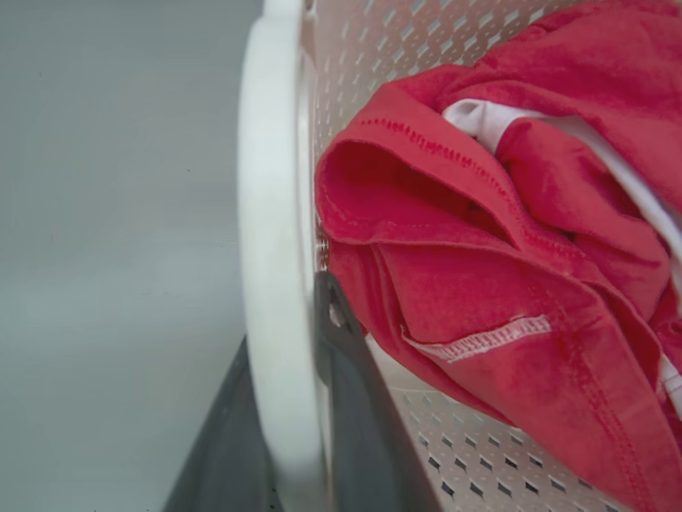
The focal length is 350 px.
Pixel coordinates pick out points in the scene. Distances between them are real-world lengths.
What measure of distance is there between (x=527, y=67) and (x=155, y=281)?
310 millimetres

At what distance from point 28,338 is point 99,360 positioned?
0.070m

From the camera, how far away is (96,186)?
12.25 inches

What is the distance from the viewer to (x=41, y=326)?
0.940 ft

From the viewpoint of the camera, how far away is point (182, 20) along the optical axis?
342 millimetres

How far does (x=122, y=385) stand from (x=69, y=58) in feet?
1.057

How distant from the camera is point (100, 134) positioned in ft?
1.037

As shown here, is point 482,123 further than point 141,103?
No

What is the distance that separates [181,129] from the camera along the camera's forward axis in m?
0.333

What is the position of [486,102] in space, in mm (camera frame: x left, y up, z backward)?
(-59, 62, -150)

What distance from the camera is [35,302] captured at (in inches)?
11.36

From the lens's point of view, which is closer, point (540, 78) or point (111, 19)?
point (540, 78)

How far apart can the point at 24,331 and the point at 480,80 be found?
15.83 inches

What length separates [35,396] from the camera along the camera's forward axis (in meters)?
0.274

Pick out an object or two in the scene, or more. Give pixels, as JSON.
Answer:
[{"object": "basket wall", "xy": [384, 42]}]

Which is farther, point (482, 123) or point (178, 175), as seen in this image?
point (178, 175)

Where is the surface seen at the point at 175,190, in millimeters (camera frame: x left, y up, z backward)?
(161, 65, -326)

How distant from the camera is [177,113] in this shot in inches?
13.14
